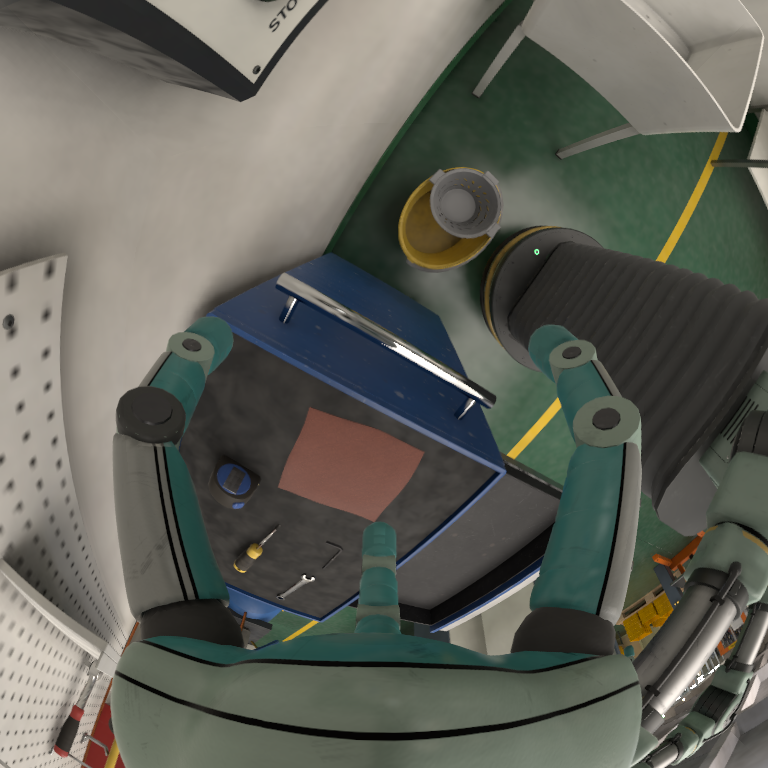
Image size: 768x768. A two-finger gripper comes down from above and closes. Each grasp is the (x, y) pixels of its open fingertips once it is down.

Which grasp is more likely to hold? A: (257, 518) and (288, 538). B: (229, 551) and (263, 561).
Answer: B

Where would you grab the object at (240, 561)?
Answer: [[239, 540], [270, 556]]

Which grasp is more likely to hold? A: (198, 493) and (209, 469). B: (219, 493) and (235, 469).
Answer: B

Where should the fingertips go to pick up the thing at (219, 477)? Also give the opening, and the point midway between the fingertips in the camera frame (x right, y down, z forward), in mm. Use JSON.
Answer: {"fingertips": [[209, 469], [254, 497]], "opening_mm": 80, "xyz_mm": [-226, 148, 443]}

